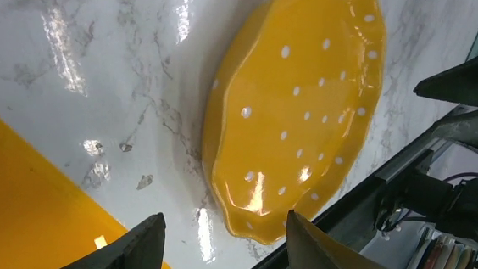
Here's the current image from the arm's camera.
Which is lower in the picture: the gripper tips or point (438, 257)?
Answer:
Point (438, 257).
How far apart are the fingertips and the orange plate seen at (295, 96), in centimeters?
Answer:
Roughly 12.4 centimeters.
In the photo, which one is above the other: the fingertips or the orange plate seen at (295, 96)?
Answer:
The orange plate seen at (295, 96).
